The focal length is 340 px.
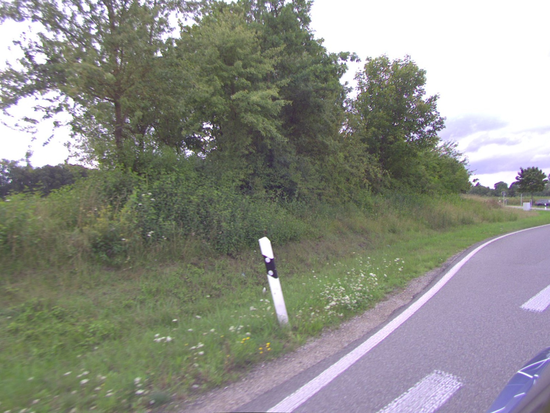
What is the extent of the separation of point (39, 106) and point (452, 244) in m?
12.6

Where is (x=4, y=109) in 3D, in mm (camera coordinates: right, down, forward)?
(-6050, -2078, 7264)

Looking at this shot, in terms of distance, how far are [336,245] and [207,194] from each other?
4.80 metres

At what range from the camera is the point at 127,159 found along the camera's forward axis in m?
8.34

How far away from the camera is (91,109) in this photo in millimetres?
5807

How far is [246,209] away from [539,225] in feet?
64.5

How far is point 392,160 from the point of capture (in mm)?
24903

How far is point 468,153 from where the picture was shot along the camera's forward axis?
3643cm

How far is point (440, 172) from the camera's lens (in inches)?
1189

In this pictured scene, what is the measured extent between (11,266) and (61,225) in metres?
1.34

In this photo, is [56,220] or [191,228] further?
[191,228]

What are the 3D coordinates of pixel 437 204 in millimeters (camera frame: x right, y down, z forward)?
(11231, -156, 24422)

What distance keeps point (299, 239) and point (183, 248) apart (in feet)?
14.0

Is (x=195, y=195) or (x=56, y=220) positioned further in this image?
(x=195, y=195)

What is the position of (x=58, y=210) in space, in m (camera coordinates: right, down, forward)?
(-4.31, 0.08, 6.54)

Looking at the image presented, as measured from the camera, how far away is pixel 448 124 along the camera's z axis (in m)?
20.8

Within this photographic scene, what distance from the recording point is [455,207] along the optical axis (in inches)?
1083

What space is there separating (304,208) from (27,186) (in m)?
8.15

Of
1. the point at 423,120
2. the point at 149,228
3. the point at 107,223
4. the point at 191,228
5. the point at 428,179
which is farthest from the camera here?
the point at 428,179

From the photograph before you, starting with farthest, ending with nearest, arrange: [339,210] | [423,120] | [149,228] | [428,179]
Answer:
[428,179], [423,120], [339,210], [149,228]

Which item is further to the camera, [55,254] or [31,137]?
[31,137]

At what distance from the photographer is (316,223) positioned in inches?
471

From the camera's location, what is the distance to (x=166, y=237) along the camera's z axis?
6788 millimetres
